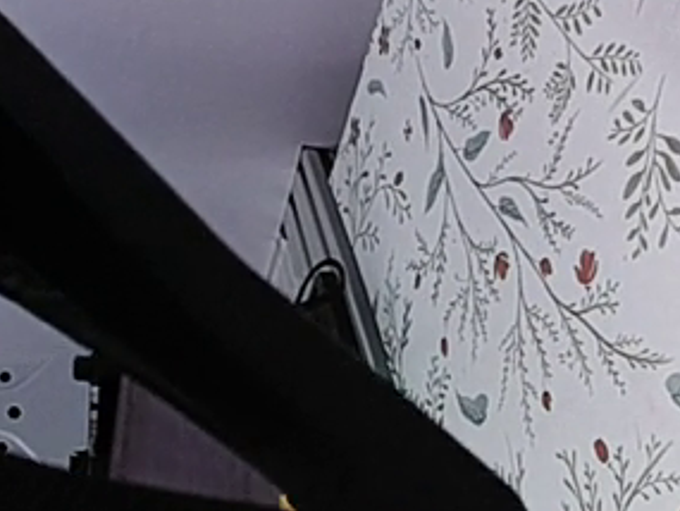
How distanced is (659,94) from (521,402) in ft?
0.407

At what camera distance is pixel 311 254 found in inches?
22.07

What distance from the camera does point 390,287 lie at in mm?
425

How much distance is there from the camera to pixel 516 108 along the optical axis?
1.042ft

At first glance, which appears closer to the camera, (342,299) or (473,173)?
(473,173)

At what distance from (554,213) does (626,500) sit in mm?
105

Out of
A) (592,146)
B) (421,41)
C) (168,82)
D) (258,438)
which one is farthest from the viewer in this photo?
(168,82)

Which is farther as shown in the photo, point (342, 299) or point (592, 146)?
point (342, 299)

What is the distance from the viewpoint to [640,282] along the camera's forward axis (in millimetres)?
240

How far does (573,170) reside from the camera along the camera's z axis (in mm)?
279

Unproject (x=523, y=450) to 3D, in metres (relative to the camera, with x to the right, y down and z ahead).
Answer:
(0.069, 0.070, 0.291)

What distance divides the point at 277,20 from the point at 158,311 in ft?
1.584

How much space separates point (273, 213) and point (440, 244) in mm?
283

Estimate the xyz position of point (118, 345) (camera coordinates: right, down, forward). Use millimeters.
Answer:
(-19, 8, 69)

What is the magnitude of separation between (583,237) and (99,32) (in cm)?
36.1

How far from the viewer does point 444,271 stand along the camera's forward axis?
0.368 meters

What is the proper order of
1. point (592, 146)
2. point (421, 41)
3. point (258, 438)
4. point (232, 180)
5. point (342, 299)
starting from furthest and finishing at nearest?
point (232, 180) > point (342, 299) > point (421, 41) > point (592, 146) > point (258, 438)

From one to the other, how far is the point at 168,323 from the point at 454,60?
0.325m

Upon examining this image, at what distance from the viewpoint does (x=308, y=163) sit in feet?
1.909

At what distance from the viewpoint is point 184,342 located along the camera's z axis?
68 millimetres

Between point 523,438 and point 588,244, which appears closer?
point 588,244

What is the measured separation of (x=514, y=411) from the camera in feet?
0.988

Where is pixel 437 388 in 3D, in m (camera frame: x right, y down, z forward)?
(0.045, 0.059, 0.363)
